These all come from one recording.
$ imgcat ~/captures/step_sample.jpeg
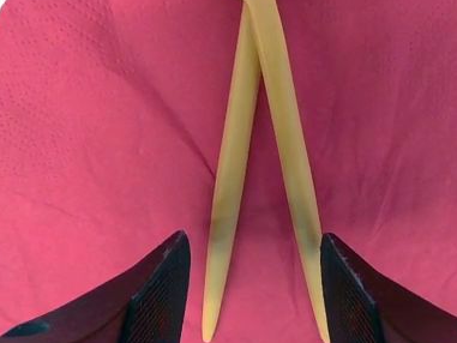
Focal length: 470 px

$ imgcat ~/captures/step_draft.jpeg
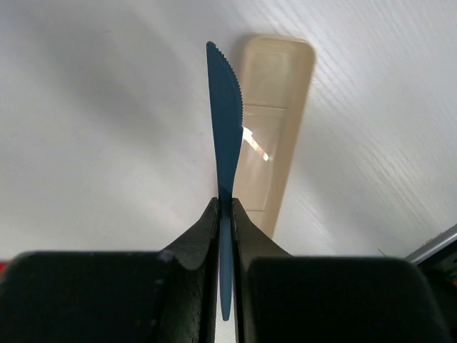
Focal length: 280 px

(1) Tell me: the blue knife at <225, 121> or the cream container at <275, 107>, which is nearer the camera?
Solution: blue knife
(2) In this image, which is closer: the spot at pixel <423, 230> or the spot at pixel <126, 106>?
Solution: spot at pixel <126, 106>
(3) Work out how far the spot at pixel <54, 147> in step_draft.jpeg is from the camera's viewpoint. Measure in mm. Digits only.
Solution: 206
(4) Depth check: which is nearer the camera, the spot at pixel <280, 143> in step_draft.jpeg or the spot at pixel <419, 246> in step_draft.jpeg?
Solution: spot at pixel <280, 143> in step_draft.jpeg
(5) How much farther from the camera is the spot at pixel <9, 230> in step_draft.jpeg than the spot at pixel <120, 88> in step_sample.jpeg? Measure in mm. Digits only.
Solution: 96
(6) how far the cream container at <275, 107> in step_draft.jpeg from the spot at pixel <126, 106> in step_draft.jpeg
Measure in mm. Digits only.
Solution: 109
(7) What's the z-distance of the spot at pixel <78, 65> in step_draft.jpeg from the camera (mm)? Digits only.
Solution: 182
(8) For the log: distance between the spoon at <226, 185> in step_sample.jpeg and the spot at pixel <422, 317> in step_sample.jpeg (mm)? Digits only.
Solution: 80
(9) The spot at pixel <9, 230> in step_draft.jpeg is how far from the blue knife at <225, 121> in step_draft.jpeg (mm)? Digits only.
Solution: 227
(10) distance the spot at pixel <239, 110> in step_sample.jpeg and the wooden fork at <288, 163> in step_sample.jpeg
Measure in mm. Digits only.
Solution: 21
